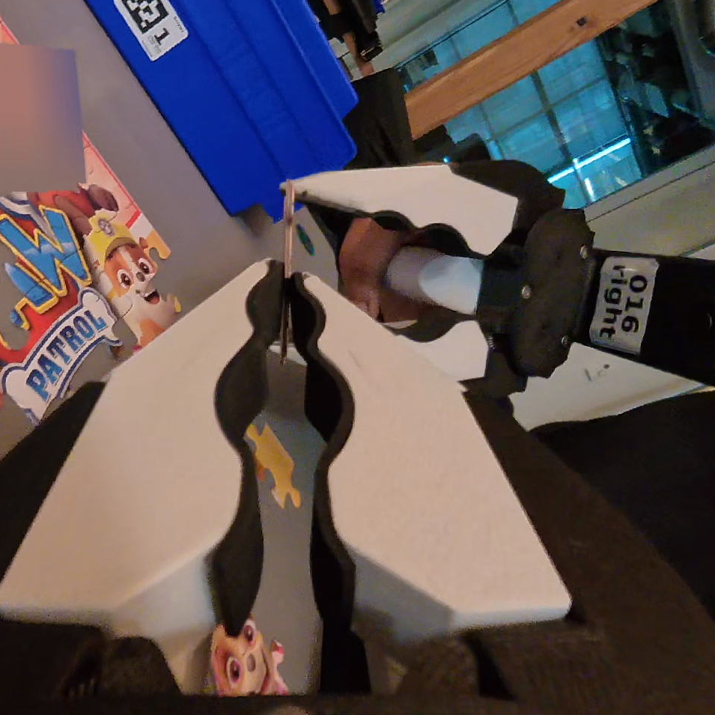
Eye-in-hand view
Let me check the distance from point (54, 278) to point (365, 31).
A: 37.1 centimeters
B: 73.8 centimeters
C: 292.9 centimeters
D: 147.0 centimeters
D
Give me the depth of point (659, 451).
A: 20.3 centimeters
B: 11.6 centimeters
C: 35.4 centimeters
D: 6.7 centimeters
C
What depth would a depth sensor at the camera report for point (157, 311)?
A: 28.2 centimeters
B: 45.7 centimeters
A
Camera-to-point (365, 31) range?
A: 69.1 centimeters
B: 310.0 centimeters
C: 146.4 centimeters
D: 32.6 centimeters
C
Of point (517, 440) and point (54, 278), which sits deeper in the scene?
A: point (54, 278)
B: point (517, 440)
A
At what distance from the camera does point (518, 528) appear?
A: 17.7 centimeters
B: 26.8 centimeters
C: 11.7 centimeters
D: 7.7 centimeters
D
